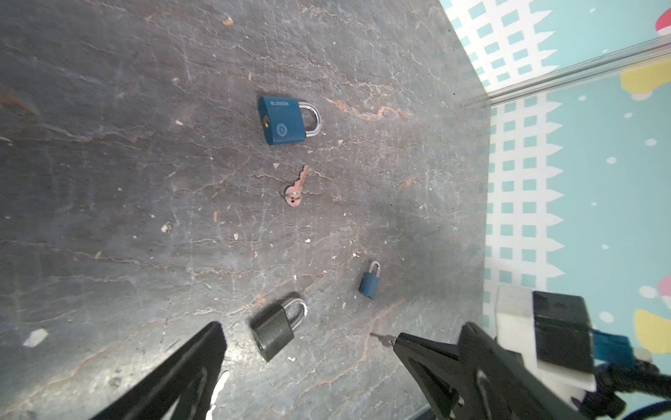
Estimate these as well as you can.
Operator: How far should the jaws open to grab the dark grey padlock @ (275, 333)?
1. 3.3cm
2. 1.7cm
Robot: 1
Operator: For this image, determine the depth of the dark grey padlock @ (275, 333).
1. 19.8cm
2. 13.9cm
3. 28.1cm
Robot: 1
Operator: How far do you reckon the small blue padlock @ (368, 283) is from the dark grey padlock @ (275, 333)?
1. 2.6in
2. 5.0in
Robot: 2
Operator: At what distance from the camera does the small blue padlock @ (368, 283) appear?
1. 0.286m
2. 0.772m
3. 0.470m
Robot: 1
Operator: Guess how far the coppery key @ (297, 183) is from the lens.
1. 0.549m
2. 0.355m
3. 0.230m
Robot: 3
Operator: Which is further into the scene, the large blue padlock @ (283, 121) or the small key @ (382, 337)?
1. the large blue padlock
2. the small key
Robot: 2
